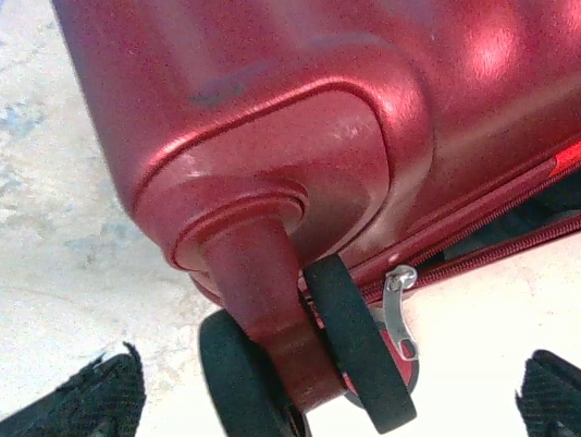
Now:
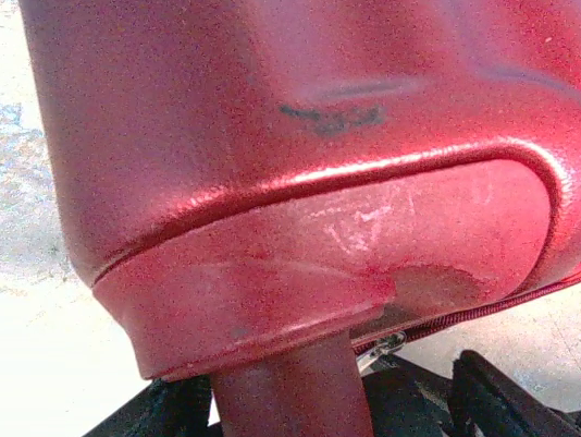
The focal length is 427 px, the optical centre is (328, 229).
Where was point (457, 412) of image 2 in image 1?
on the gripper
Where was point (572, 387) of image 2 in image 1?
out of view
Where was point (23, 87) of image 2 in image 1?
hidden
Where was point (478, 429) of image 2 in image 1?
on the gripper
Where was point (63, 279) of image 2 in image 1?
hidden
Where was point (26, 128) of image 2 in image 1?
hidden
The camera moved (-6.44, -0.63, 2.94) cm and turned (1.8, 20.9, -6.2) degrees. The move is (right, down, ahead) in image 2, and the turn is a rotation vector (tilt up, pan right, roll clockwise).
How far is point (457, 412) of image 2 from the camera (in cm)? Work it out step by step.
Same point in image 1: it moves with the camera, so can't triangulate
Depth by eye ≈ 9.1 cm
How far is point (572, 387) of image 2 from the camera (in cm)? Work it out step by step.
Same point in image 1: out of view, so can't triangulate
Depth by eye ≈ 33.0 cm
